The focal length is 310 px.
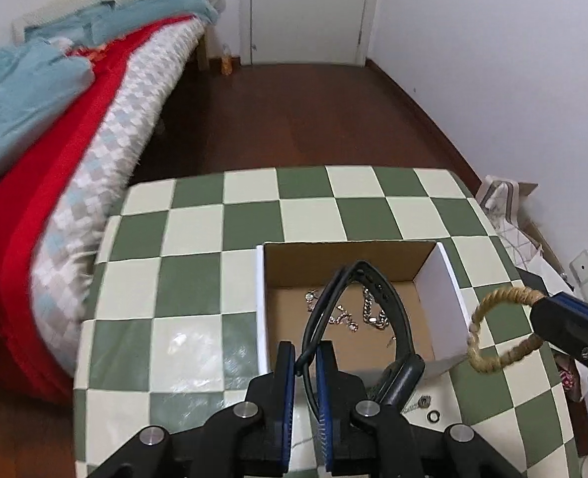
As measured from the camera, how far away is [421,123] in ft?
4.965

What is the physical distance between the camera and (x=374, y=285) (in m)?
0.138

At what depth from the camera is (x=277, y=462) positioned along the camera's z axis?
6.0cm

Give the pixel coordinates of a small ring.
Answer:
(433, 416)

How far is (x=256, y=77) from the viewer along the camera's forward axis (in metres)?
1.834

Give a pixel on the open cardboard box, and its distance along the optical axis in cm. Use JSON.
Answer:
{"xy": [447, 280], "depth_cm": 26.4}

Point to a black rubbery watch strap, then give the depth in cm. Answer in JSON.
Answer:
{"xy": [393, 315], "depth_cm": 13.1}

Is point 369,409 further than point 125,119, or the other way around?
point 125,119

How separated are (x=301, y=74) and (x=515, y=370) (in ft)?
6.889

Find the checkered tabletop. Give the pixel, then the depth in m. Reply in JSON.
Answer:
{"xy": [191, 290], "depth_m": 0.319}

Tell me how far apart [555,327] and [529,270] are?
31.69 inches

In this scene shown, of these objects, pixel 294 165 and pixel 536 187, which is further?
pixel 294 165

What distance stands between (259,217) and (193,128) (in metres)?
1.199

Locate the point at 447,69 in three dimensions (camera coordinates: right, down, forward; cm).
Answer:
(73.6, -85.8, 119.5)

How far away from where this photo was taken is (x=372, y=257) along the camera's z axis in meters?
0.299

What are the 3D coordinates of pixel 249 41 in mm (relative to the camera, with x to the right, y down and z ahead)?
(-332, -1448, 1869)

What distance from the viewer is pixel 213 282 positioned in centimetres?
32.8

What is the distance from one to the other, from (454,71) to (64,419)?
6.438 feet

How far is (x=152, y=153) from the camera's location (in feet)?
4.066

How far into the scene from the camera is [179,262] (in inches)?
13.52

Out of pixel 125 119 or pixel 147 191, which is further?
pixel 125 119
